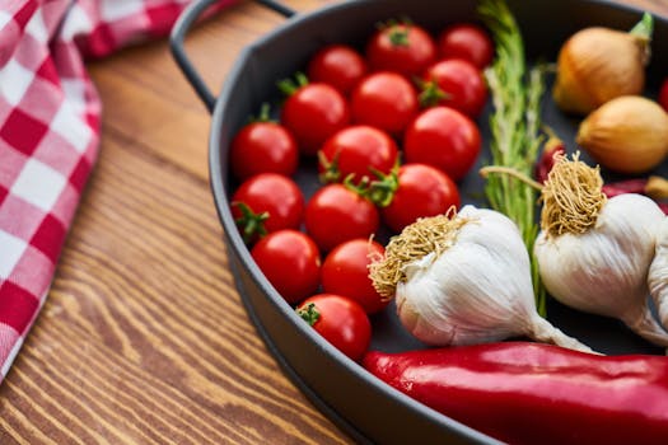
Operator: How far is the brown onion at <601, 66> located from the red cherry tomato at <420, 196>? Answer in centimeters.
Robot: 9.5 centimetres
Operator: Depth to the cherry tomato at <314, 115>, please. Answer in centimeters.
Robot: 47.7 centimetres
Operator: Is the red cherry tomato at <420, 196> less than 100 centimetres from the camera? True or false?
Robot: True
